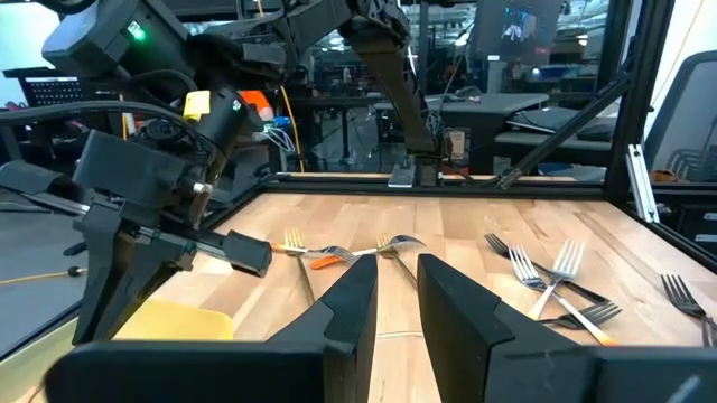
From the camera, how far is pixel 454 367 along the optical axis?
7.4 centimetres

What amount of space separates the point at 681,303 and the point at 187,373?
0.51 m

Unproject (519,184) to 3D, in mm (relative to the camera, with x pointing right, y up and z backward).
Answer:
(331, 45, -760)

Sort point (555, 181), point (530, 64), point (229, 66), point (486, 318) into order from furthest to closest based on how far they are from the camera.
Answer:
point (530, 64) → point (555, 181) → point (229, 66) → point (486, 318)

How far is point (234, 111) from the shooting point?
0.28 metres

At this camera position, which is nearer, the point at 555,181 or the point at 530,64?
the point at 555,181

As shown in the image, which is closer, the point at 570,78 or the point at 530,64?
the point at 530,64

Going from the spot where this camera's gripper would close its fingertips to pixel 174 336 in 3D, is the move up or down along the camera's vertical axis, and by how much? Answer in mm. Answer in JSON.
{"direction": "down", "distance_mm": 89}

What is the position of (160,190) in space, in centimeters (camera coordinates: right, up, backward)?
(-12.4, 0.9, -22.2)

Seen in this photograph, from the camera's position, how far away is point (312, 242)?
0.56m

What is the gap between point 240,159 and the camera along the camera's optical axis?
2.91m

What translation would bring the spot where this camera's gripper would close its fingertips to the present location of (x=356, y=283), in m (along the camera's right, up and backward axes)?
(-0.011, 0.001, 0.028)

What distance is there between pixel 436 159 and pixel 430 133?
0.256 feet

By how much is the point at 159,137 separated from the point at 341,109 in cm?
319.5

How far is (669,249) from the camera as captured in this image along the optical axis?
51.1 cm

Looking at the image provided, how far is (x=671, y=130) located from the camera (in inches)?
42.32

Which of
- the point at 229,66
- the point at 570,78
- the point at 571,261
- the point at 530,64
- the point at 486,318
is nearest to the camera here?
the point at 486,318

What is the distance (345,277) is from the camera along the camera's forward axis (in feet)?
0.29

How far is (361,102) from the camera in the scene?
3235 mm

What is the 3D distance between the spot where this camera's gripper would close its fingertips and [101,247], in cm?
21.5

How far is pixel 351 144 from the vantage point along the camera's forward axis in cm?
344.2

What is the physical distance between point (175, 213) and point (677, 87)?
1342 millimetres

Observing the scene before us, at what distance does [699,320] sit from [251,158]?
9.201 ft

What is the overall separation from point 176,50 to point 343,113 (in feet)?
10.41

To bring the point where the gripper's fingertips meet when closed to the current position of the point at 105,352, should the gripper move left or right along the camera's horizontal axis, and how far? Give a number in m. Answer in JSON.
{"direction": "left", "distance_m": 0.035}

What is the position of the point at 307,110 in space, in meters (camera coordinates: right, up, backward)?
(-0.504, 0.885, -3.367)

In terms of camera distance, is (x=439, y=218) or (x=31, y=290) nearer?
(x=439, y=218)
